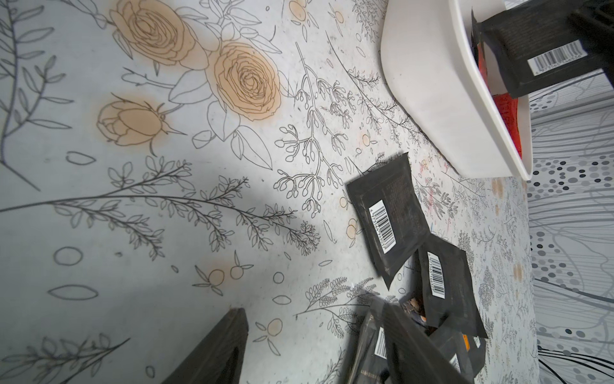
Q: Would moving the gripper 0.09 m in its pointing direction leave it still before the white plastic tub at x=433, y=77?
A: Yes.
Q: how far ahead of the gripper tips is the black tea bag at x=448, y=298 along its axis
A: 7.5 cm.
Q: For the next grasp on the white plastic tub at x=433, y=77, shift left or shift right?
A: Right.
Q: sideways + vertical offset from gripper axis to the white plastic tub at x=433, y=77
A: 9.4 cm to the right, then 8.7 cm up.
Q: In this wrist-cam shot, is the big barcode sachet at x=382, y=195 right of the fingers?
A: Yes.
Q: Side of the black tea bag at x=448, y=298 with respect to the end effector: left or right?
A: Right.
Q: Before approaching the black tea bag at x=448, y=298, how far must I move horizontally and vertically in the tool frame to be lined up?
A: 12.8 cm to the right, then 8.3 cm down.
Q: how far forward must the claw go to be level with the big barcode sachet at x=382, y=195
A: 9.1 cm.
